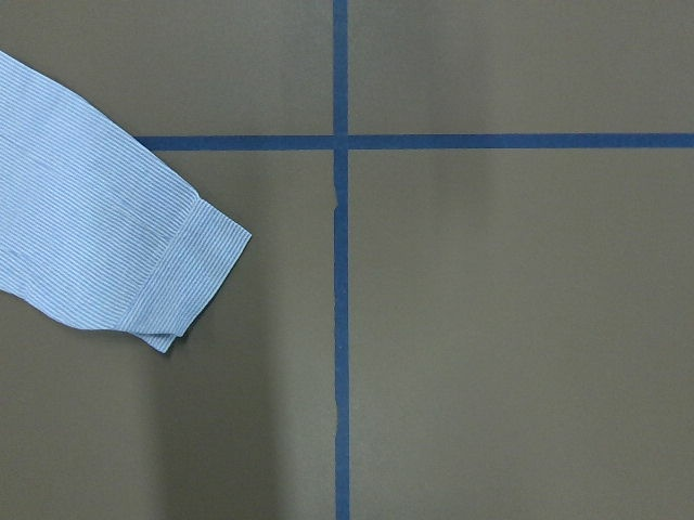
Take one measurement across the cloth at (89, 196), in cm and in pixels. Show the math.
True size ≈ 13.4 cm
Edge pixels: (14, 294), (133, 139)
Size in the image = sqrt((133 - 14)^2 + (294 - 139)^2) = 195 px
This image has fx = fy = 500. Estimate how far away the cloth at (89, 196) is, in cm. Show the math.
Distance from the camera = focal length * true size / size in the image = 500 * 13.4 / 195 = 34.4 cm
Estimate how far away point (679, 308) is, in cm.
35.1
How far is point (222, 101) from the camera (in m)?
0.34
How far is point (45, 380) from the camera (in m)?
0.35
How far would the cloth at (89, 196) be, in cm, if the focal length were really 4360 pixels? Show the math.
Distance from the camera = focal length * true size / size in the image = 4360 * 13.4 / 195 = 299.6 cm
